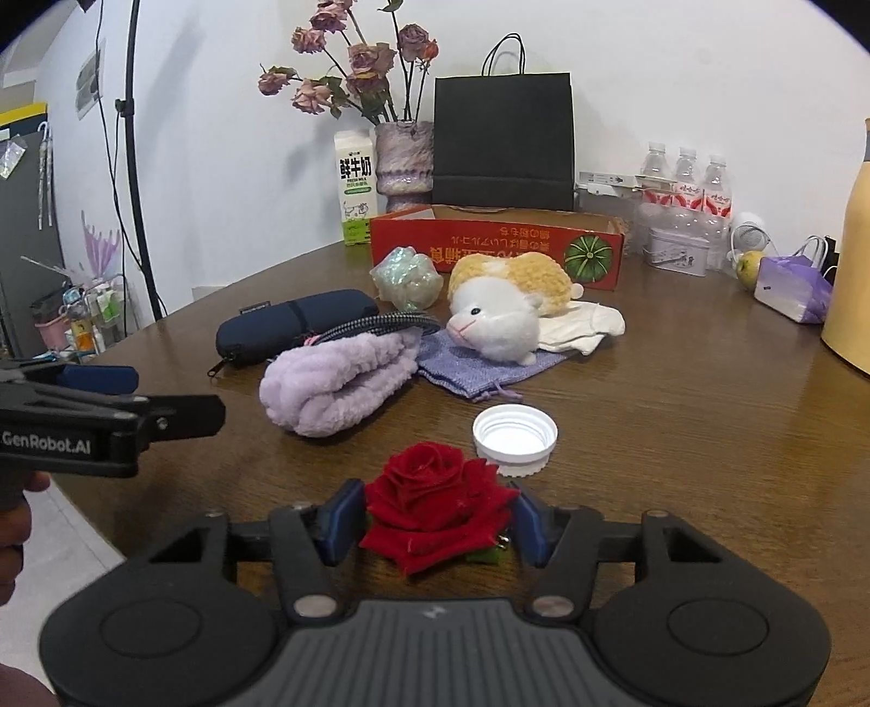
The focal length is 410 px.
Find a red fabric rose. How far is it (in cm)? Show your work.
Pixel: (435, 503)
Endpoints: (397, 568), (465, 457)
Span in pixels = √((465 − 397)² + (568 − 457)²) = 130 px
Actual span ≈ 4.1 cm
Distance from the camera = focal length × actual span / span in pixels = 410 × 4.1 / 130 = 12.9 cm
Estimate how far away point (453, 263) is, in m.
0.497
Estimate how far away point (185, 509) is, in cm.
16.8
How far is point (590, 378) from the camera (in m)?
0.265
